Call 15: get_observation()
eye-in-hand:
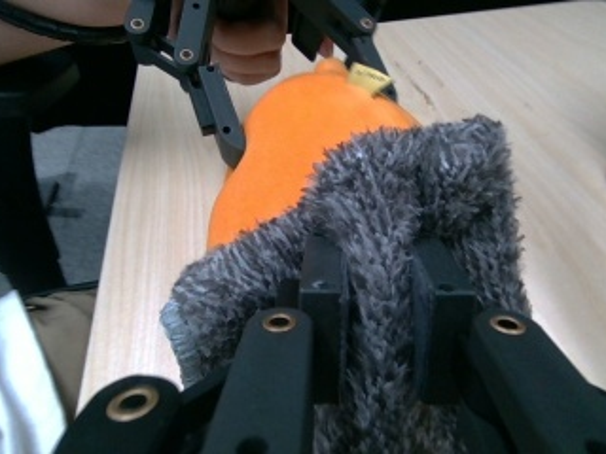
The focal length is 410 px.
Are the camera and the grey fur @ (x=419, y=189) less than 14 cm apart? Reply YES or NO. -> YES.
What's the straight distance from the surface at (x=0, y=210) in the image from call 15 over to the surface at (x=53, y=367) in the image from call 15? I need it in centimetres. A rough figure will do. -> 21 cm.
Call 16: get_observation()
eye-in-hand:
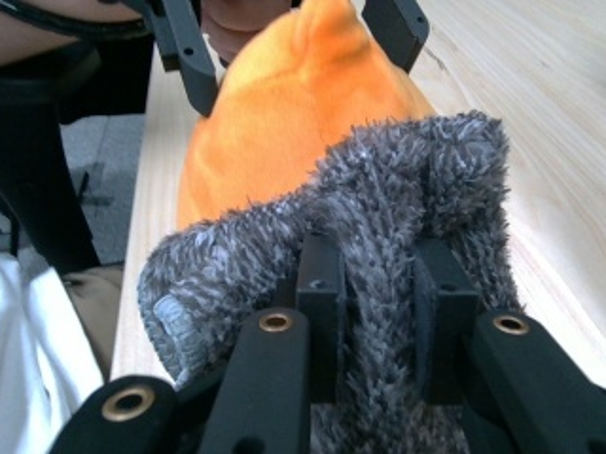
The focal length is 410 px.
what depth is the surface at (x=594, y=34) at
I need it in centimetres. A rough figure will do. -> 37 cm.
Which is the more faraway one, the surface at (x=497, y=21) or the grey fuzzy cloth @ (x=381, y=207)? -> The surface at (x=497, y=21).
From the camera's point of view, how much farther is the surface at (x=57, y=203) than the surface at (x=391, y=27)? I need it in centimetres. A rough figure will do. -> 29 cm.
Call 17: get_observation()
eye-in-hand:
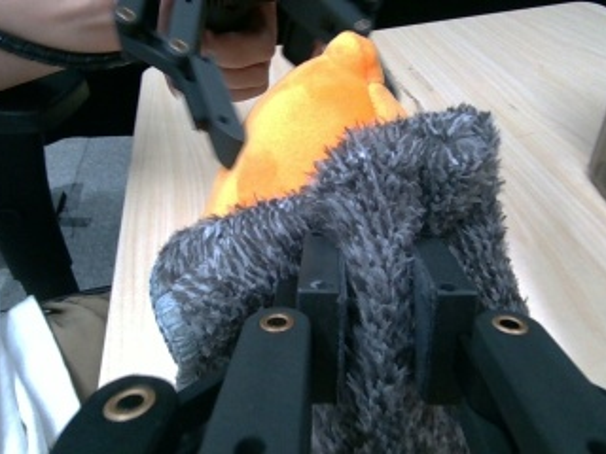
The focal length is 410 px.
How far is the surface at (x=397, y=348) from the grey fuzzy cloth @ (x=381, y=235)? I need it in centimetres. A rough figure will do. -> 2 cm.
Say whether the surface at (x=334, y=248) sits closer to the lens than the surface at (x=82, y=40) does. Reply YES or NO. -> YES.
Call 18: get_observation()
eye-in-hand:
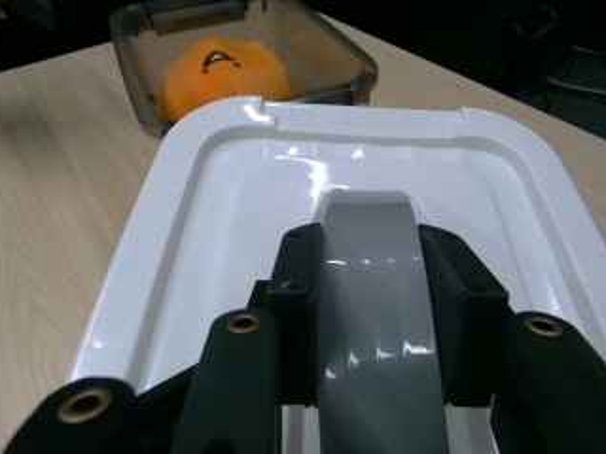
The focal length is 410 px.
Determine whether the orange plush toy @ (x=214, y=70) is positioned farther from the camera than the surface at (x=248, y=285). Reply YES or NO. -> YES.
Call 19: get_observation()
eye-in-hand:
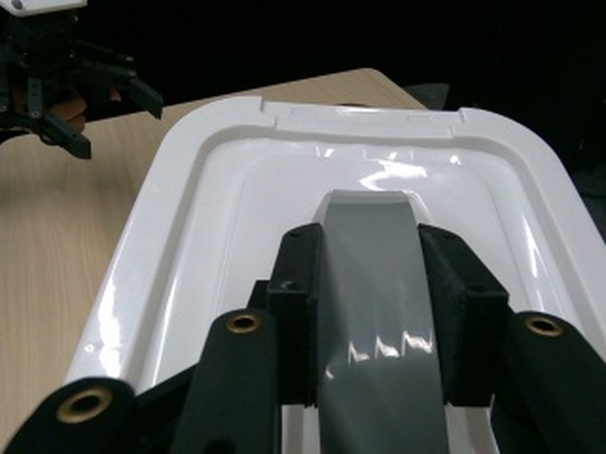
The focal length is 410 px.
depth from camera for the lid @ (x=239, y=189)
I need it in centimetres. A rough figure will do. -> 16 cm.
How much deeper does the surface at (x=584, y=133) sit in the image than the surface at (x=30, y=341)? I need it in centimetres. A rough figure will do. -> 118 cm.
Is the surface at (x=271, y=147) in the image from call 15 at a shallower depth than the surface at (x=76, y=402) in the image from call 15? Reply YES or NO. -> YES.
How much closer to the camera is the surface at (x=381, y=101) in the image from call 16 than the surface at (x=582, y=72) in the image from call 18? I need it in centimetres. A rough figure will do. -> 178 cm.
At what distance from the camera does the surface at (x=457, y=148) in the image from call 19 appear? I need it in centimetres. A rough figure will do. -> 18 cm.
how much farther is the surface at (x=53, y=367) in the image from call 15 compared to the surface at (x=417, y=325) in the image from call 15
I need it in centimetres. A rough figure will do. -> 21 cm.
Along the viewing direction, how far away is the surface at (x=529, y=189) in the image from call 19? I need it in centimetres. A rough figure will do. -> 16 cm.
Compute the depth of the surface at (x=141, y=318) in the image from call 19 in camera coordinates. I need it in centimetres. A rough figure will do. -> 10 cm.
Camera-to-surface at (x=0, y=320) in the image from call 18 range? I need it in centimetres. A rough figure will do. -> 31 cm.
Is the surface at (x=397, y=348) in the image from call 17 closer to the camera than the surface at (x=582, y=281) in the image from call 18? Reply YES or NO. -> YES.
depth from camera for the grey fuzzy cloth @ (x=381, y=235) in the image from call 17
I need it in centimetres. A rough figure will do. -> 8 cm.
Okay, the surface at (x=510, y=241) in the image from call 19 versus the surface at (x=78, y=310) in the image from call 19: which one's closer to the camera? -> The surface at (x=510, y=241) in the image from call 19.
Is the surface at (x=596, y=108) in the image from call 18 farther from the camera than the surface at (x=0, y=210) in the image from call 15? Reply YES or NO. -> YES.
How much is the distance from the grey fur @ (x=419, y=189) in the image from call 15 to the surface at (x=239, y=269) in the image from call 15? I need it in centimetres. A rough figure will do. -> 4 cm.
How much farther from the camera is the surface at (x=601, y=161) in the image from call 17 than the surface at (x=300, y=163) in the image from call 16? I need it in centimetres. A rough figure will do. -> 14 cm.
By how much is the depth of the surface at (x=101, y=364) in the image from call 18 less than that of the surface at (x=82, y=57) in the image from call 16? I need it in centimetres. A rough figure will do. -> 26 cm.
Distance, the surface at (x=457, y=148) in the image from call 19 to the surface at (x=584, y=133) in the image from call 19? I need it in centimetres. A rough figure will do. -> 176 cm.
